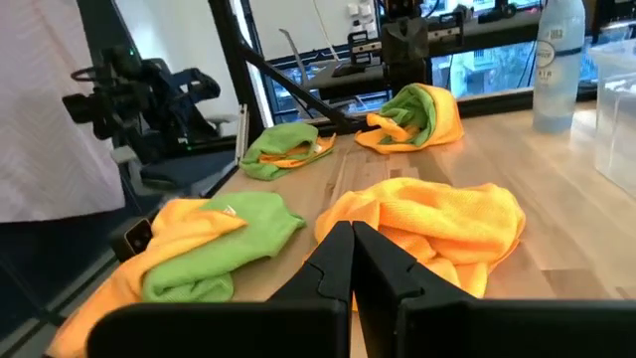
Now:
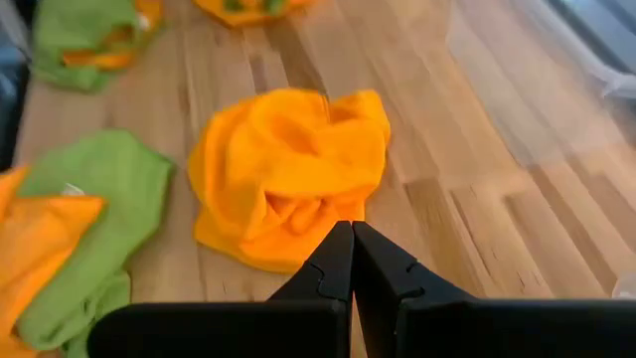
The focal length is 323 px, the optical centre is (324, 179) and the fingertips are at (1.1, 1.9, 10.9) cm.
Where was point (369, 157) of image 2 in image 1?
[496, 219]
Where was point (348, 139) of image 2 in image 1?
[472, 201]
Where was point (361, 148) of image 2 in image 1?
[486, 210]
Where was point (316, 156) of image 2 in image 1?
[436, 208]
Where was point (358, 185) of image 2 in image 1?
[480, 236]
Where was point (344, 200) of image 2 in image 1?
[463, 258]
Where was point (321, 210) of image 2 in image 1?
[434, 259]
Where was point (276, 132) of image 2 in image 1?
[398, 195]
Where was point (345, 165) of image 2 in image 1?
[467, 218]
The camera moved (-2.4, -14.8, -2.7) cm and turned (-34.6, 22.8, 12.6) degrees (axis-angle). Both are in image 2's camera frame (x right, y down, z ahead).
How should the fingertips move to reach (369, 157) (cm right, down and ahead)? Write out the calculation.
Same point in image 1: (496, 219)
Lens distortion: small
Without the rotation = (496, 219) rotated by (34.6, -22.8, -12.6) degrees = (346, -10)
Shift in y = -10 - 157 = -167 px
Pixels from centre = -10 - 179 = -189 px
Depth = (focal length × move down - pixels from centre × move ahead) / shift = (323 × (-14.8) - (-189) × (-2.7)) / (-167) = (-4780.4 - 510.3) / (-167) = -5290.7 / (-167) = 31.7 cm
Right of the camera = (x - centre x) × depth / focal length = (369 - 324) × 31.7 / 323 = 4.4 cm
Down from the camera = (y - centre y) × depth / focal length = (157 - 179) × 31.7 / 323 = -2.2 cm
From the fingertips = (right, down, depth) - fingertips = (4.4, -2.2, 31.7) - (1.1, 1.9, 10.9) = (3.3, -4.1, 20.8) cm
Is that point where the fingertips would close? no
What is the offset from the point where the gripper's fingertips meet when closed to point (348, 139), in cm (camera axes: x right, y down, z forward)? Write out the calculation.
Same point in image 1: (472, 201)
Lens distortion: small
Without the rotation = (472, 201) rotated by (34.6, -22.8, -12.6) degrees = (322, -28)
Shift in y = -28 - 139 = -167 px
Pixels from centre = -28 - 179 = -207 px
Depth = (focal length × move down - pixels from centre × move ahead) / shift = (323 × (-14.8) - (-207) × (-2.7)) / (-167) = (-4780.4 - 558.9) / (-167) = -5339.3 / (-167) = 32.0 cm
Right of the camera = (x - centre x) × depth / focal length = (348 - 324) × 32.0 / 323 = 2.4 cm
Down from the camera = (y - centre y) × depth / focal length = (139 - 179) × 32.0 / 323 = -4.0 cm
From the fingertips = (right, down, depth) - fingertips = (2.4, -4.0, 32.0) - (1.1, 1.9, 10.9) = (1.3, -5.9, 21.1) cm
Is that point where the fingertips would close? no
